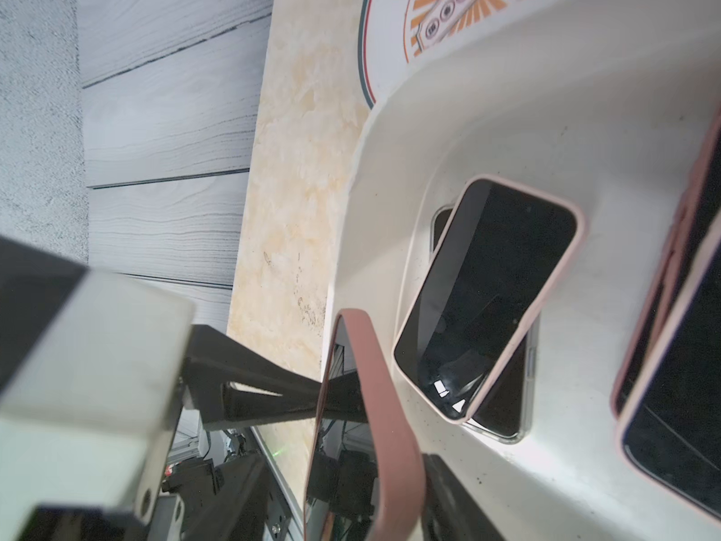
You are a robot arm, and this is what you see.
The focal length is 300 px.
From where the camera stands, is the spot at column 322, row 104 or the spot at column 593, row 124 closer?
spot at column 593, row 124

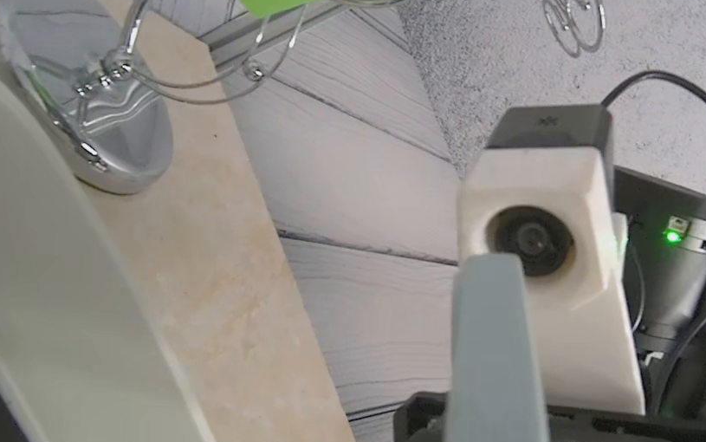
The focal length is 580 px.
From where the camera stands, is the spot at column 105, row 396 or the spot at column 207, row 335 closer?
spot at column 105, row 396

